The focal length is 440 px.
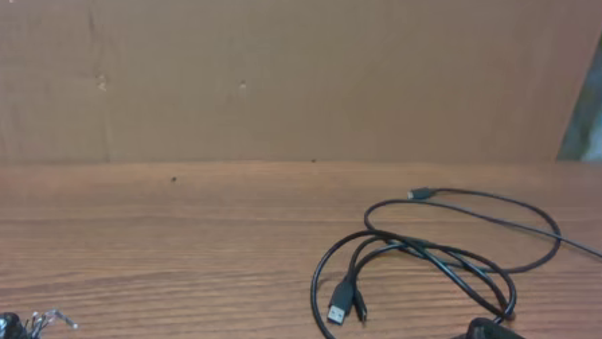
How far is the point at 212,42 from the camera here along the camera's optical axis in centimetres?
56.5

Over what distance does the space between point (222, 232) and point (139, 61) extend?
0.268 m

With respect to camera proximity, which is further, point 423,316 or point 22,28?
point 22,28

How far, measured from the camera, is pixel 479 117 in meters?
0.655

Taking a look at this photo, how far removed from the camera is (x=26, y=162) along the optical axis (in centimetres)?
59.5

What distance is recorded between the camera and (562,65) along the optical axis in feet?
2.085

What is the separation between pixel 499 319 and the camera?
14.57 inches

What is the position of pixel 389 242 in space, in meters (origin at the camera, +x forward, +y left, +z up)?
(0.463, -0.090, -0.076)

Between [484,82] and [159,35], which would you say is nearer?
[159,35]

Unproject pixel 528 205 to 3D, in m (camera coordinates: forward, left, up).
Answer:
(0.562, -0.275, -0.044)

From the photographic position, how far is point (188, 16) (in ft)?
1.800

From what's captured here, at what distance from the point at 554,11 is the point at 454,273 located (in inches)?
15.62

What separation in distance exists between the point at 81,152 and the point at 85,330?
1.149 ft

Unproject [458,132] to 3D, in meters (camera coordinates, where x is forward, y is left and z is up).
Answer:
(0.661, -0.226, 0.053)

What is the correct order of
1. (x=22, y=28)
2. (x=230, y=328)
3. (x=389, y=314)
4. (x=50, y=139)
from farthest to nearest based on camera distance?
(x=50, y=139), (x=22, y=28), (x=389, y=314), (x=230, y=328)

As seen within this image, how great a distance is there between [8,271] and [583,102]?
75.6 cm

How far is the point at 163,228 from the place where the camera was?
46.4 cm

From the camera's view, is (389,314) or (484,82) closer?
(389,314)

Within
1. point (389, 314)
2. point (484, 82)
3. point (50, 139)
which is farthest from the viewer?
point (484, 82)

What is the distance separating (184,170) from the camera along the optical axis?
1.969 ft

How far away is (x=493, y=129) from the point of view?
0.666 m

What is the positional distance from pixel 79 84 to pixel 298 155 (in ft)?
1.055

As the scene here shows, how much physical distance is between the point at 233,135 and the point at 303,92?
0.379 feet
